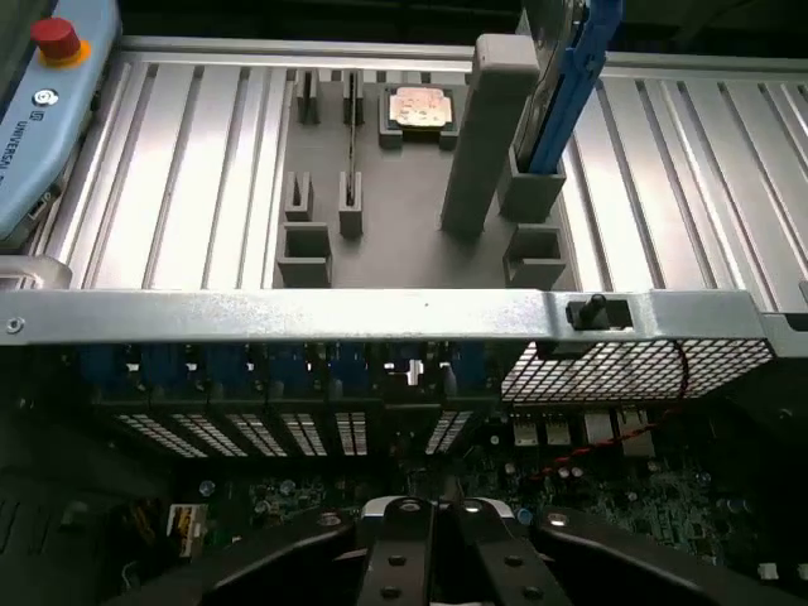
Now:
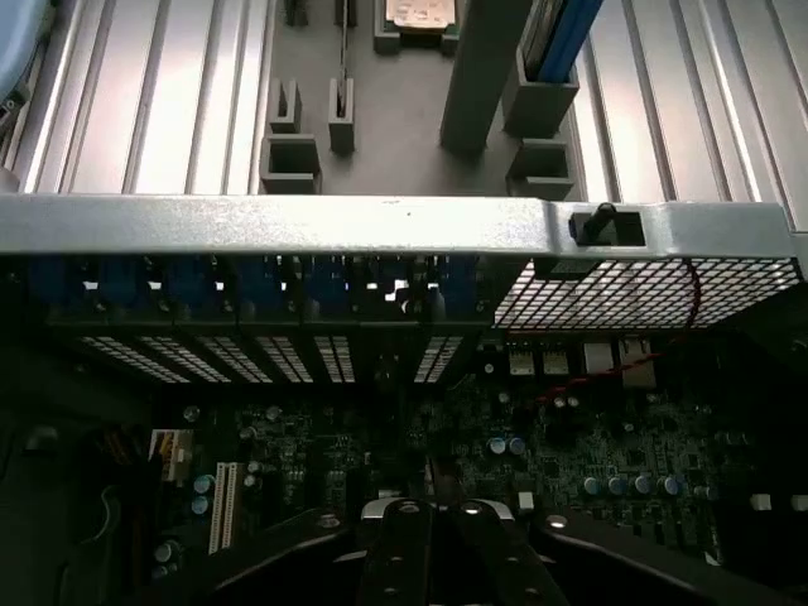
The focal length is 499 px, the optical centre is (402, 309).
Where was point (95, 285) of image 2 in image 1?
[136, 367]
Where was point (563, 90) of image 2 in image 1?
[552, 180]
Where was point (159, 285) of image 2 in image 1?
[195, 367]
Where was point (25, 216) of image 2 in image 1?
[87, 309]
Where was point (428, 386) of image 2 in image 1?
[437, 458]
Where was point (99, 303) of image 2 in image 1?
[140, 384]
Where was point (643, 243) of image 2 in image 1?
[631, 326]
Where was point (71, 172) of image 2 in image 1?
[97, 257]
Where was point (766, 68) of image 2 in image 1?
[733, 158]
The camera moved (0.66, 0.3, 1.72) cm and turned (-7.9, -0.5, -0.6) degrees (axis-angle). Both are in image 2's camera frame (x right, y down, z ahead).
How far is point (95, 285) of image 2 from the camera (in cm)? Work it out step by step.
In image 1: (136, 367)
Lens distortion: small
With the camera's turn undone = (136, 367) rotated by (7.9, 0.5, 0.6) degrees = (143, 295)
Disparity in x = 143 - 95 = 48 px
Pixels from centre = 143 - 402 = -259 px
Depth = (focal length × move right - pixels from centre × move ahead) / disparity = (499 × 0.66 - (-259) × 1.72) / 48 = (329.34 - (-445.48)) / 48 = 774.82 / 48 = 16.1 cm
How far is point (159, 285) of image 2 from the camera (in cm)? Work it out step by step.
In image 1: (195, 367)
Lens distortion: small
With the camera's turn undone = (195, 367) rotated by (7.9, 0.5, 0.6) degrees = (201, 296)
Disparity in x = 201 - 159 = 42 px
Pixels from centre = 201 - 402 = -201 px
Depth = (focal length × move right - pixels from centre × move ahead) / disparity = (499 × 0.66 - (-201) × 1.72) / 42 = (329.34 - (-345.72)) / 42 = 675.06 / 42 = 16.1 cm
